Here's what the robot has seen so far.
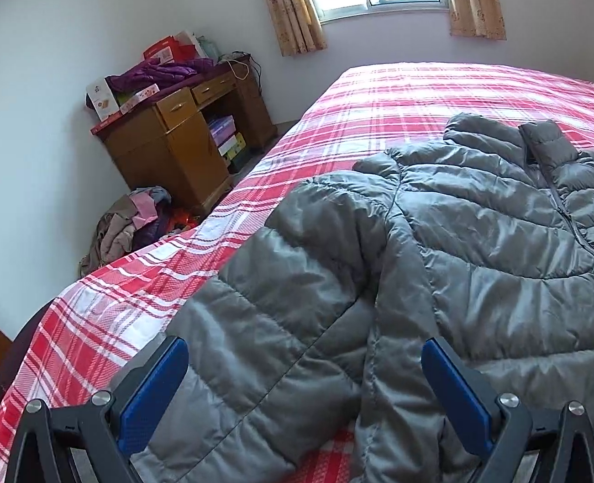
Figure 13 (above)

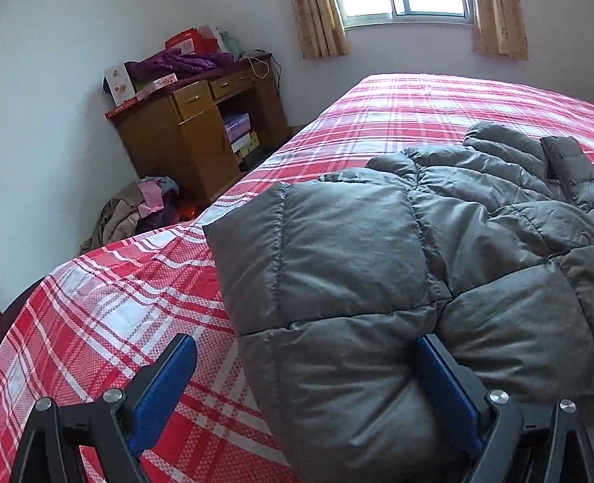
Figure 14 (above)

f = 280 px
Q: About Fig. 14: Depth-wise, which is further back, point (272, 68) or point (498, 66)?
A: Comparing point (498, 66) and point (272, 68), the more distant object is point (272, 68).
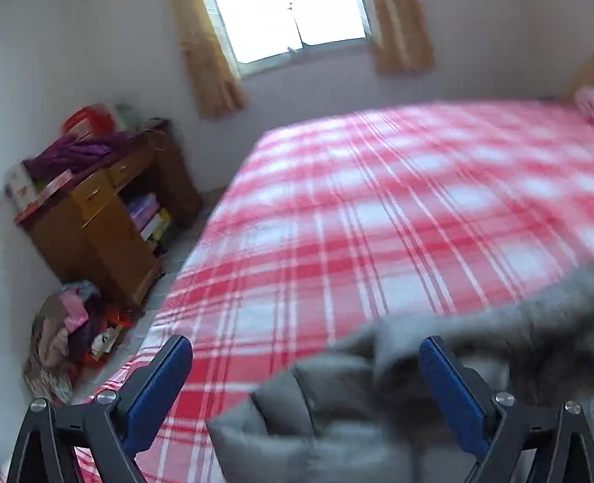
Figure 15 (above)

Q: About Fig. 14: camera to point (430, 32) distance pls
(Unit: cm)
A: Point (430, 32) is at a depth of 138.9 centimetres.
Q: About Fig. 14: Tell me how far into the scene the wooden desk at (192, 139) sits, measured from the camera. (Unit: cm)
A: The distance between the camera and the wooden desk at (192, 139) comes out to 134.2 centimetres.
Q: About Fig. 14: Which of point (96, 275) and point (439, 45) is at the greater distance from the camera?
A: As for point (96, 275) and point (439, 45), the farther away is point (439, 45).
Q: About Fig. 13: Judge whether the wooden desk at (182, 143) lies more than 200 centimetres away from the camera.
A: no
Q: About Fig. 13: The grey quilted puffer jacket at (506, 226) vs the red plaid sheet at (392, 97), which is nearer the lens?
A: Between the red plaid sheet at (392, 97) and the grey quilted puffer jacket at (506, 226), the nearer to the camera turns out to be the grey quilted puffer jacket.
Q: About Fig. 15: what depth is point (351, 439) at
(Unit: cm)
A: The range from the camera to point (351, 439) is 15.9 centimetres.
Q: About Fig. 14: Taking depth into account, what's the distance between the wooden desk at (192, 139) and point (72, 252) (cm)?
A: Measured in 3D, the distance from the wooden desk at (192, 139) to point (72, 252) is 93.5 centimetres.
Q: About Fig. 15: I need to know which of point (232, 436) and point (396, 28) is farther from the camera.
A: Of the pair point (232, 436) and point (396, 28), the one farther out is point (396, 28).
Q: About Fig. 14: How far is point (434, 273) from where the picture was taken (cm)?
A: The range from the camera to point (434, 273) is 11.7 centimetres.
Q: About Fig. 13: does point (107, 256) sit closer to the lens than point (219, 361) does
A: no
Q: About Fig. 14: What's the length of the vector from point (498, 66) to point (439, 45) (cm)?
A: From point (498, 66) to point (439, 45) it is 45.0 centimetres.
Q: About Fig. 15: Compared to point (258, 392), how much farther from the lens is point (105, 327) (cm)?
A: Point (105, 327) is farther from the camera than point (258, 392) by 95.7 centimetres.
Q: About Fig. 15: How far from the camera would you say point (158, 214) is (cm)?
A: Looking through the camera, point (158, 214) is about 171.1 centimetres away.
